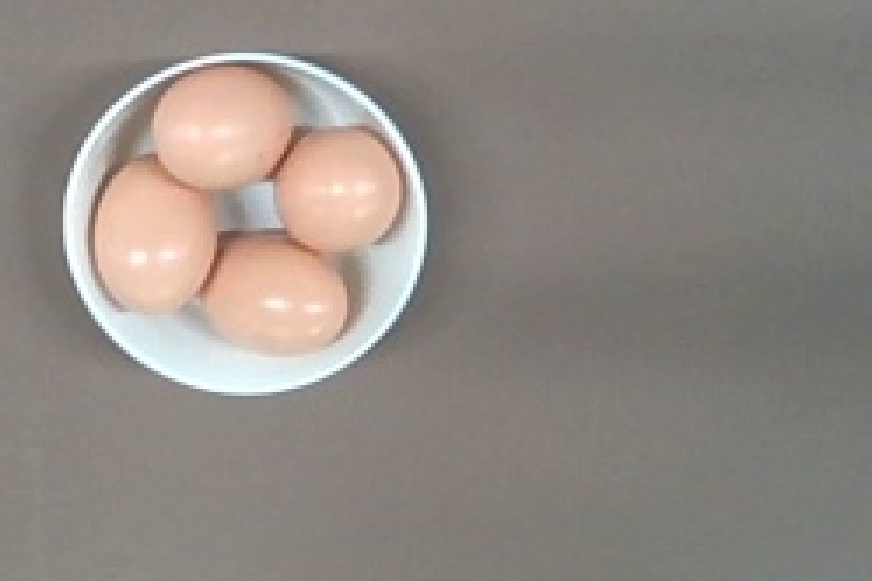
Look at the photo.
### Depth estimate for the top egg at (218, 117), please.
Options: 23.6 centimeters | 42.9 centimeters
42.9 centimeters

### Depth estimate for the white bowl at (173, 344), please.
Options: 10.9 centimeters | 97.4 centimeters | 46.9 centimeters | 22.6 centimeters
46.9 centimeters

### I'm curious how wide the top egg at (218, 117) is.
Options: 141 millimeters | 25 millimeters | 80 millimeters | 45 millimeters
45 millimeters

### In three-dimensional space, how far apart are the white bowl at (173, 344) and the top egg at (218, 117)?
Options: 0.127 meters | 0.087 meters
0.087 meters

